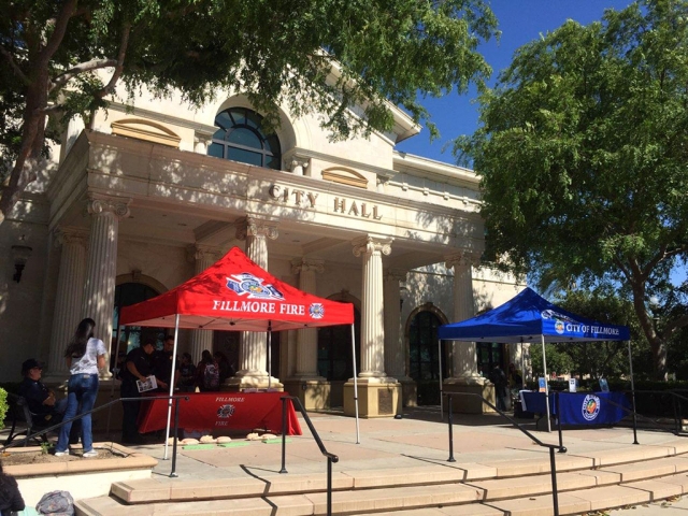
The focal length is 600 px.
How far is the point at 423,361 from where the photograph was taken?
24422 mm

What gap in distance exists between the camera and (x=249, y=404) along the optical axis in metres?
11.1

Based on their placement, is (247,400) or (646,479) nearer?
(646,479)

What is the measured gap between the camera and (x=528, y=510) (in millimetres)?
6875

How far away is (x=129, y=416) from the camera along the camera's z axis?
10.2 metres

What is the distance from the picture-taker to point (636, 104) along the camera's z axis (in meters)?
14.3

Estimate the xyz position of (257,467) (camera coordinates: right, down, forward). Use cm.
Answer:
(-115, 277, 794)

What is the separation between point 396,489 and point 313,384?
40.5 feet

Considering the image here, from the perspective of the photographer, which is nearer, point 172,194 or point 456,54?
point 456,54

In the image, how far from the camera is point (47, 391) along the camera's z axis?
357 inches

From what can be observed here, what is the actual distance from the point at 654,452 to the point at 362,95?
896 centimetres

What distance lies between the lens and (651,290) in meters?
19.8

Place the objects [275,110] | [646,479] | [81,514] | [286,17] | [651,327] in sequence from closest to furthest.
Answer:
[81,514]
[646,479]
[286,17]
[275,110]
[651,327]

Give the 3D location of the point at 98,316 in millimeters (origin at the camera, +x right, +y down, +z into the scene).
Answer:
(-5097, 1216, 12430)

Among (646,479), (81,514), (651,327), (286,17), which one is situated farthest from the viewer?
(651,327)

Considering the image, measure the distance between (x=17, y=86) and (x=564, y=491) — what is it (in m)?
11.7

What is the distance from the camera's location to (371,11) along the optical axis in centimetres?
1040

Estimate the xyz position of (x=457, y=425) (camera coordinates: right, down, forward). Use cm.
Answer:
(278, 410, 1470)

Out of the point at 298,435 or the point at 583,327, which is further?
the point at 583,327

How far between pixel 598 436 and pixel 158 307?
9.15 meters

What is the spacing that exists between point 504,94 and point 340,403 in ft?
38.1

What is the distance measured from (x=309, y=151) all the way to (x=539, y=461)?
1264 cm

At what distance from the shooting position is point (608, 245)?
14.3 metres
